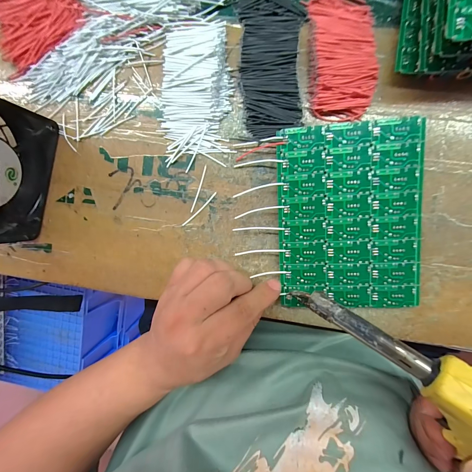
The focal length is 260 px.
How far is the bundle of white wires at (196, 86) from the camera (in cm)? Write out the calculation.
Edges: (186, 27), (188, 171)
Physical span ≈ 12.6 cm
Span in pixels = √((188 - 186)² + (171 - 27)²) = 144 px
Distance = focal length × physical span / span in pixels = 260 × 12.6 / 144 = 22.8 cm
